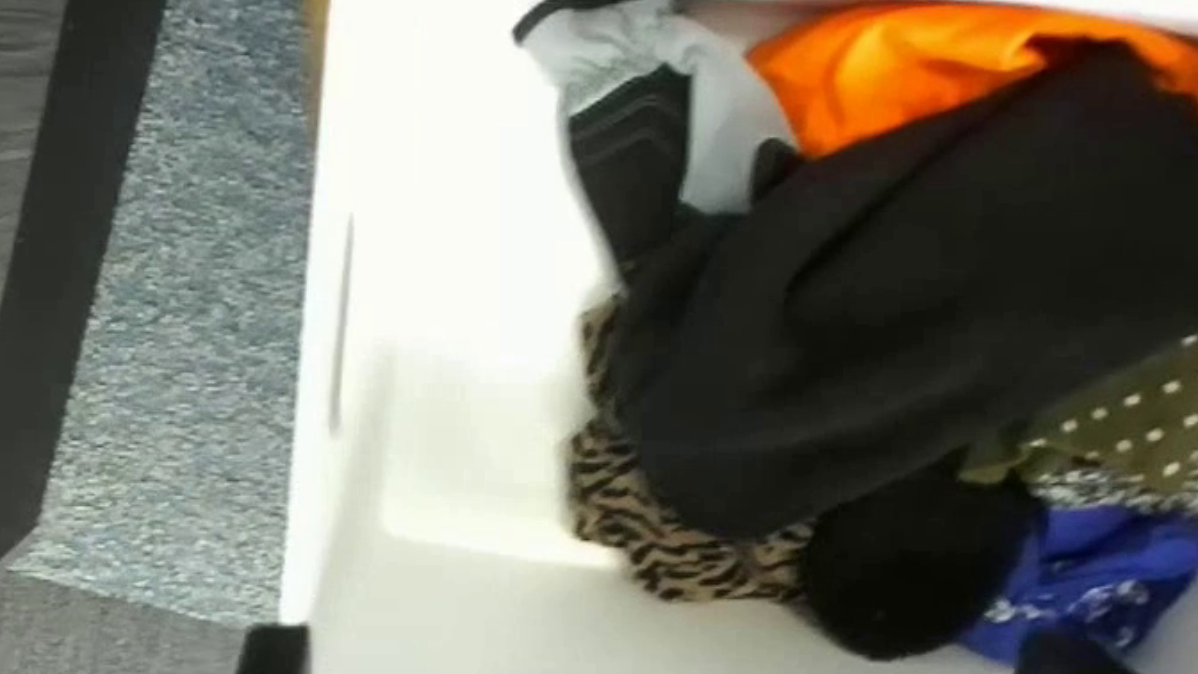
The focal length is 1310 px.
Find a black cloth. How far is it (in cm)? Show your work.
Pixel: (1020, 239)
Edges: (884, 134), (1020, 418)
Size in the image = √((1020 − 884)² + (418 − 134)²) = 315 px
Physical size ≈ 12.1 cm
Distance = focal length × physical size ÷ size in the image = 1310 × 12.1 ÷ 315 = 50.3 cm
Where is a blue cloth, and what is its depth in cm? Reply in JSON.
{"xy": [1106, 566], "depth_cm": 56.6}
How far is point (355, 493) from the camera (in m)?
0.607
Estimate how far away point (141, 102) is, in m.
1.263
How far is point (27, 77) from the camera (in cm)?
97.0
